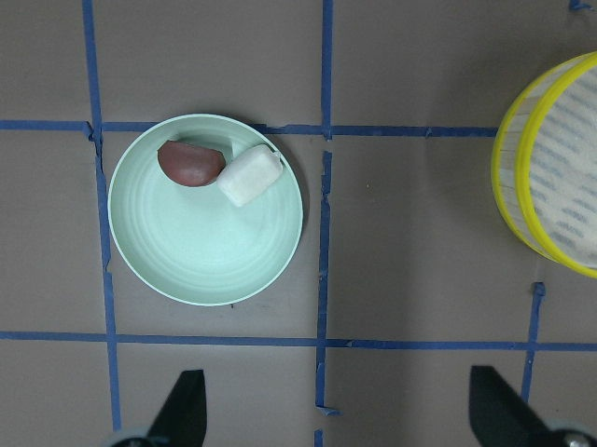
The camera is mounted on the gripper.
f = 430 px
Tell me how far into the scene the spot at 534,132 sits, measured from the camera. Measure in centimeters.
Approximately 38.4cm
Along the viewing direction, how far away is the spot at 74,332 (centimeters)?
Approximately 49.3cm
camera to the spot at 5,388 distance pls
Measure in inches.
Approximately 20.0in
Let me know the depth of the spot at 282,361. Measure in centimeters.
Approximately 49.7cm
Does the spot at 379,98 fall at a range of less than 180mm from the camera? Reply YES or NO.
NO
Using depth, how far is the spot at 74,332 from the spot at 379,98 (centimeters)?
Approximately 42.6cm
